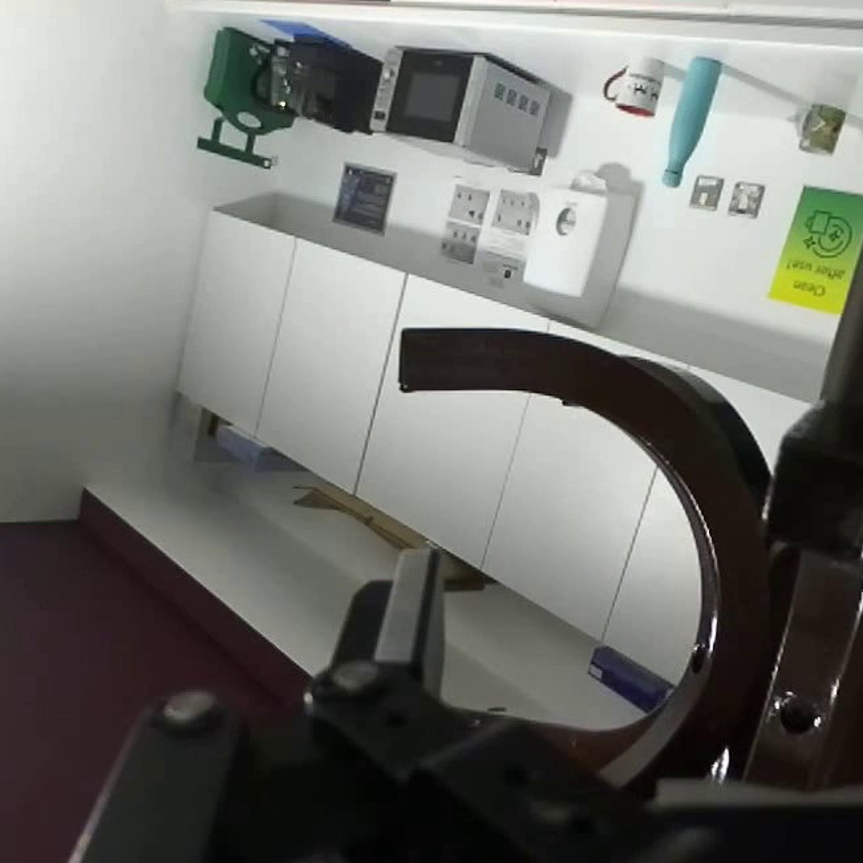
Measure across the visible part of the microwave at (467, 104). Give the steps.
Physical span ≈ 50.7 cm
Opposite edges: (379, 83), (543, 123)
Apparent span = √((543 − 379)² + (123 − 83)²) = 169 px
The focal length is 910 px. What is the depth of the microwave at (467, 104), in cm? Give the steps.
Depth = focal length × physical span / apparent span = 910 × 50.7 / 169 = 273.0 cm
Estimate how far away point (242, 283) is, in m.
3.321
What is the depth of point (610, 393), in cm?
25.2
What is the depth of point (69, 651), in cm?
262.4
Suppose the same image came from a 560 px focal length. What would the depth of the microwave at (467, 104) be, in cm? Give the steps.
Depth = focal length × physical span / apparent span = 560 × 50.7 / 169 = 168.0 cm
